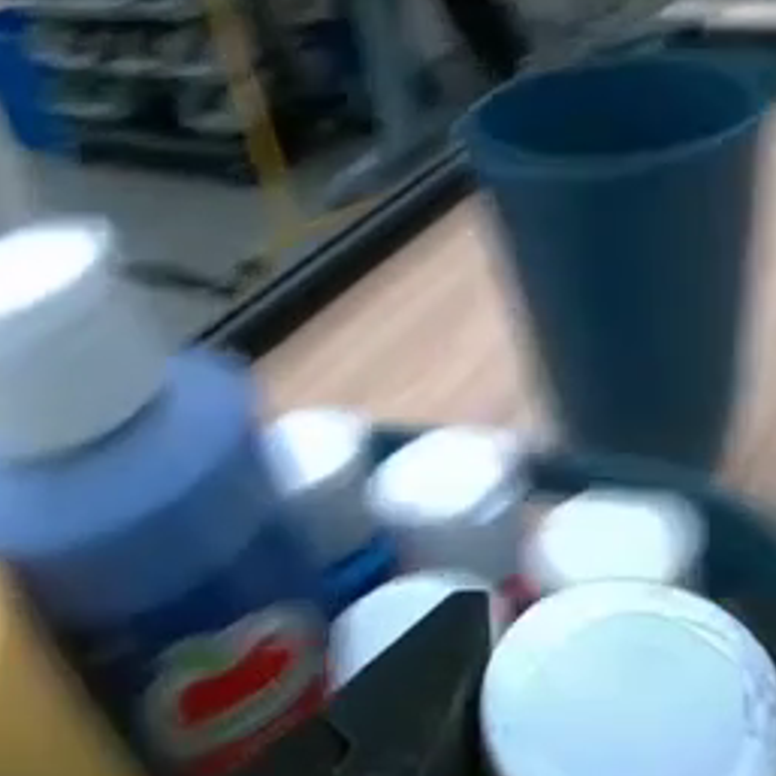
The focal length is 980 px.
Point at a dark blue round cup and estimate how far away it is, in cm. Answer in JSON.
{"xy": [608, 143], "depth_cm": 29.7}
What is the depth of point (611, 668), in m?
0.08
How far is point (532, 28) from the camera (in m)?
3.27
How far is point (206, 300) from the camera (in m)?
2.36
